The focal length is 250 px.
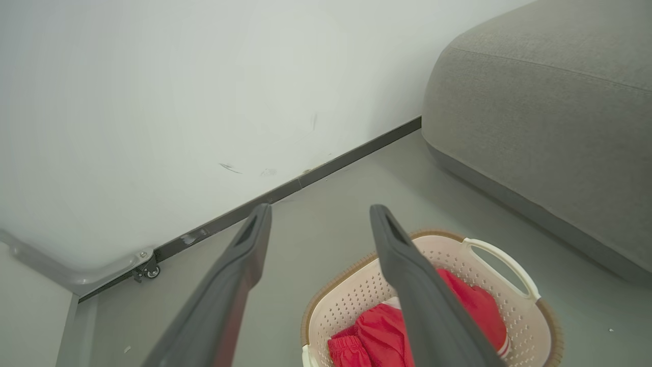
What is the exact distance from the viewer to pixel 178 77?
1.708ft

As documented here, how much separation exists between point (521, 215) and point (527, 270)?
14.8 cm

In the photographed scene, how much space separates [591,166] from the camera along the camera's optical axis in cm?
35.0

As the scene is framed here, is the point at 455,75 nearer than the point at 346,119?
Yes

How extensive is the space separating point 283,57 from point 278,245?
1.589 feet

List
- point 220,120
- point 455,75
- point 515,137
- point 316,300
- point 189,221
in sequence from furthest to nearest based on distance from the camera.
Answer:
point 189,221
point 220,120
point 455,75
point 515,137
point 316,300

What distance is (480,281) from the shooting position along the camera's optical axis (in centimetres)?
39.9

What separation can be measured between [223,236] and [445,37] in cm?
91.9

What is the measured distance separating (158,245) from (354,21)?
81.9 cm

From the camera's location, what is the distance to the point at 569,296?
1.476 feet

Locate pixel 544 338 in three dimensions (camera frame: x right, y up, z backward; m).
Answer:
(0.275, -0.181, -0.294)

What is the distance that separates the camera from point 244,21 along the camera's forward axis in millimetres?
515

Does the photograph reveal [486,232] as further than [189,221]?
No

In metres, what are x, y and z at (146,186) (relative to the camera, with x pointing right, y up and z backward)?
(-0.456, 0.020, -0.614)

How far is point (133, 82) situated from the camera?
0.492 metres

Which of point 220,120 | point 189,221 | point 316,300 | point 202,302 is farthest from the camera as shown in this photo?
point 189,221

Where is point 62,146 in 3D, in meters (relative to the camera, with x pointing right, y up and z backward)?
(-0.559, 0.102, -0.493)

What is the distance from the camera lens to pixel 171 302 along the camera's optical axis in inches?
24.55

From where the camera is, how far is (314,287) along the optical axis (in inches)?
22.77

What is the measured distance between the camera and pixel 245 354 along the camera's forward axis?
504 millimetres

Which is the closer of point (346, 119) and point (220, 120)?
point (220, 120)

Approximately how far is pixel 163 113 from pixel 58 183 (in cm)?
28.3

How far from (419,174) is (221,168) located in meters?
0.585
